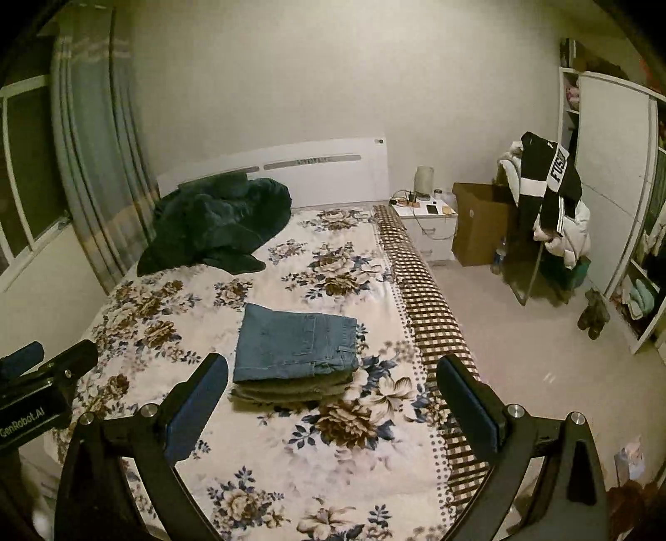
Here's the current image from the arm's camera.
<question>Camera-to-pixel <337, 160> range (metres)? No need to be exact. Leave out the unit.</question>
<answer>1.7</answer>
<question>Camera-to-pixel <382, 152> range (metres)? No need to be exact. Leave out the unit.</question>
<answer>1.7</answer>
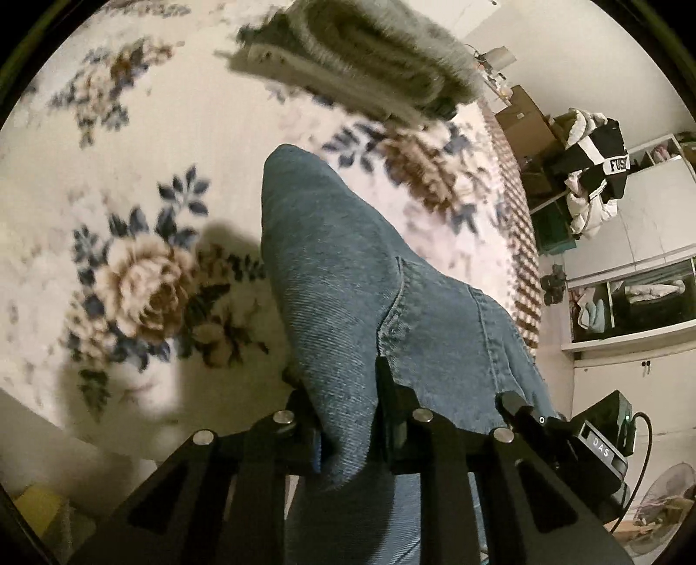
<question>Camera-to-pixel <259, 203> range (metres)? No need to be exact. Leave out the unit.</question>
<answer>0.2</answer>
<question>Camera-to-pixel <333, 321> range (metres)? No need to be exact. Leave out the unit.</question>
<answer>0.1</answer>
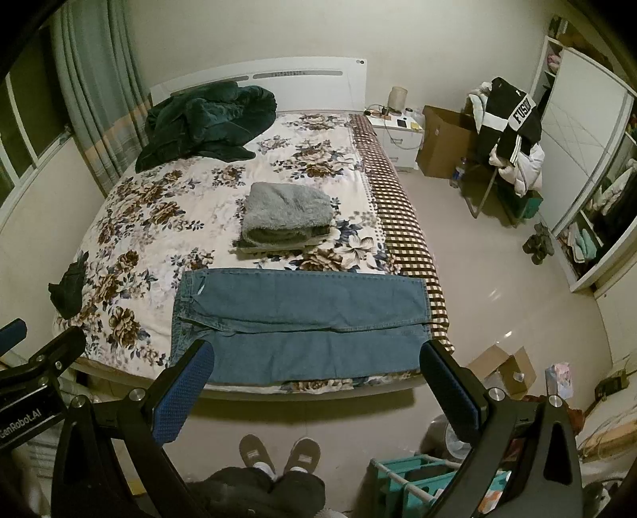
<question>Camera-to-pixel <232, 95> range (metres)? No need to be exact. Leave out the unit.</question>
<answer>1.4</answer>
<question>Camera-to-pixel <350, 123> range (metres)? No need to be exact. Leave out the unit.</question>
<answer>1.6</answer>
